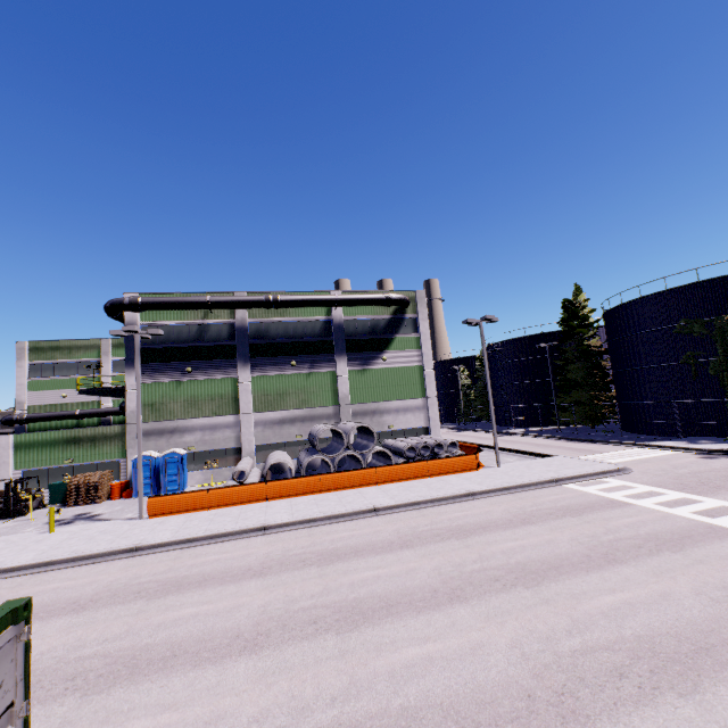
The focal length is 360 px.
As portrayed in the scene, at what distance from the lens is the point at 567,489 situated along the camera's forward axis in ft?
59.6

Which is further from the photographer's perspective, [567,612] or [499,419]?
[499,419]

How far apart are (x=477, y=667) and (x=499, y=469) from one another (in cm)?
1753

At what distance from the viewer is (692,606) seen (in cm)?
811

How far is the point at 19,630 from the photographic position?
10.6 ft

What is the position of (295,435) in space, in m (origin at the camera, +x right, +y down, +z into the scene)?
(-5.64, 5.83, 29.84)

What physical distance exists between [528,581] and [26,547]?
2003 cm

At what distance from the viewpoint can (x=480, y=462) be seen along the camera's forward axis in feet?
83.5

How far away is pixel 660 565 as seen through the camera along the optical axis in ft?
32.8

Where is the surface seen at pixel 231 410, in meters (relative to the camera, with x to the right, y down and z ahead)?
(-10.54, 3.66, 28.94)

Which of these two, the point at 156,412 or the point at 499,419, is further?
the point at 499,419

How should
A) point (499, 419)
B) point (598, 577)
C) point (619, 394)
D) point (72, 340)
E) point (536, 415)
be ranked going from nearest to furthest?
point (598, 577) → point (619, 394) → point (72, 340) → point (536, 415) → point (499, 419)

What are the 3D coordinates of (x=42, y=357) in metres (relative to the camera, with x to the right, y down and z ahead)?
(-35.37, -0.69, 40.06)

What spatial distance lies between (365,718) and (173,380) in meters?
27.1

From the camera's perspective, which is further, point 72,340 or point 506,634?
point 72,340

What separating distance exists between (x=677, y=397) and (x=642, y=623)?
30.0m

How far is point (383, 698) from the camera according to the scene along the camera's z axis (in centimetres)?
634

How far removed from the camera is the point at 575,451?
28.7 meters

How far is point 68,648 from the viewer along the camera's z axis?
8.61 meters

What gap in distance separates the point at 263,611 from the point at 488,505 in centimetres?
1104

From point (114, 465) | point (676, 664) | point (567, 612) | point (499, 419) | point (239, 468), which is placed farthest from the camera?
point (499, 419)

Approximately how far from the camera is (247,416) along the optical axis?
29.0 meters

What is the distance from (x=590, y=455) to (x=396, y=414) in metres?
14.9
